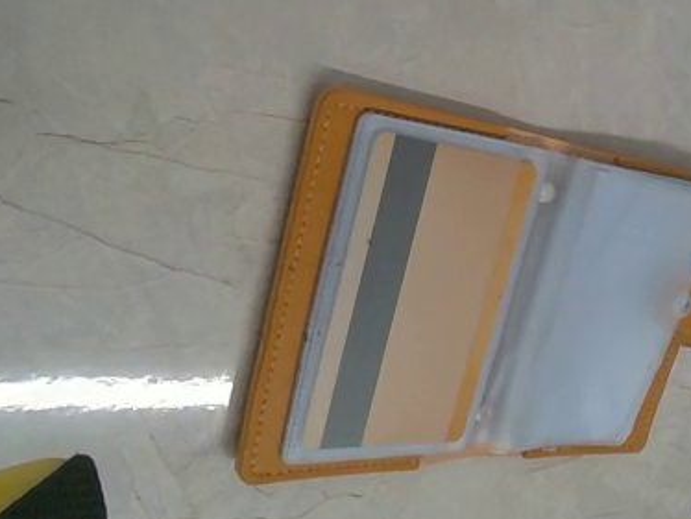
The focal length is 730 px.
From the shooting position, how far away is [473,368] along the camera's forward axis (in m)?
0.211

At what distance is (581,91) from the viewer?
210 millimetres

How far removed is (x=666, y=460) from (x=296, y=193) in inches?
8.30

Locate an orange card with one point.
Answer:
[425,296]

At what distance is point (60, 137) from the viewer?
15.2 centimetres

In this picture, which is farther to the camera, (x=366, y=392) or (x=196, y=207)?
(x=366, y=392)

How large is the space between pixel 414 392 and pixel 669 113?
0.409 feet

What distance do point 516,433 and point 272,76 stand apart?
5.29 inches

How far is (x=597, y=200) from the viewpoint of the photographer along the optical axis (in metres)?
0.213

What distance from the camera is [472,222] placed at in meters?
0.195

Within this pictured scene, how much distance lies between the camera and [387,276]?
0.189 meters

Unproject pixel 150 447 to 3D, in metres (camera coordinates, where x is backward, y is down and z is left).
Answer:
(-0.185, 0.046, 0.048)

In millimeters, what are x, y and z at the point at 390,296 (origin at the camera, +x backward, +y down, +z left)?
(-192, 10, -12)

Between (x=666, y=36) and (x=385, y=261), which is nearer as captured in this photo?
(x=385, y=261)

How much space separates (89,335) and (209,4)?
0.257 ft

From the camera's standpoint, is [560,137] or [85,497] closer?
[85,497]

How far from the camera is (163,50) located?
0.508 feet

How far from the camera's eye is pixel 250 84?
16.6cm
